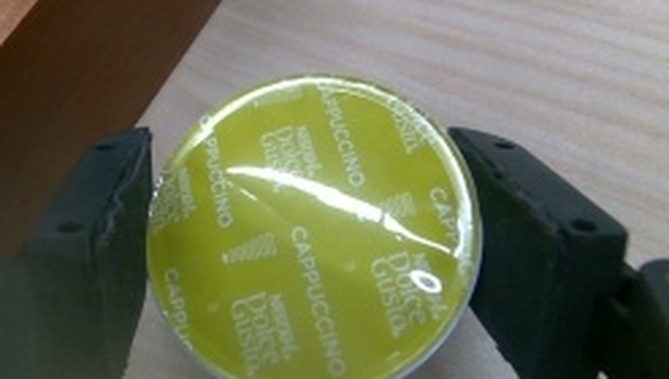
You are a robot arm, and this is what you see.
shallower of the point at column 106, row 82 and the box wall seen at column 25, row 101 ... box wall seen at column 25, row 101
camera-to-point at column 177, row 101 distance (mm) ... 142
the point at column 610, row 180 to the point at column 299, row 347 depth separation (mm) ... 55
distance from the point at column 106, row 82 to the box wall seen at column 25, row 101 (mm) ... 23
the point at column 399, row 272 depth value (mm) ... 82
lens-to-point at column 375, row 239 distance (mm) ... 83
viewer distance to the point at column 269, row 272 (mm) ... 82
